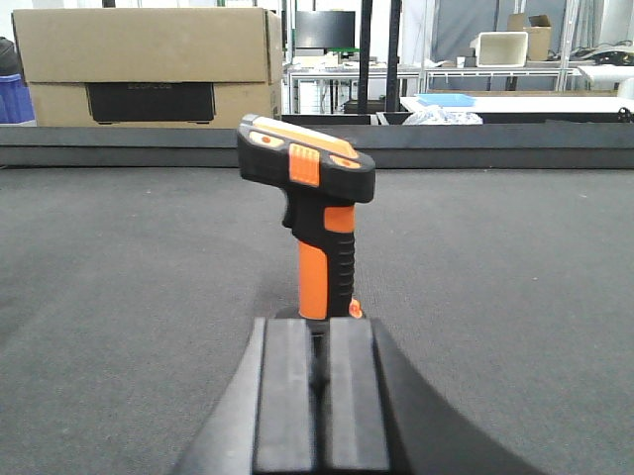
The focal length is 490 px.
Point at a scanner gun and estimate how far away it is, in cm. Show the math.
Location: (314, 212)
Edge pixels: (306, 128), (306, 317)
Apparent span = 317 − 128 = 189 px
Actual span ≈ 14.7 cm
Depth = focal length × actual span ÷ apparent span = 490 × 14.7 ÷ 189 = 38.1 cm
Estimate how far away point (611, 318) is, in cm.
44.3
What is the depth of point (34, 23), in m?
0.928
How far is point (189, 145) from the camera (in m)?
0.983
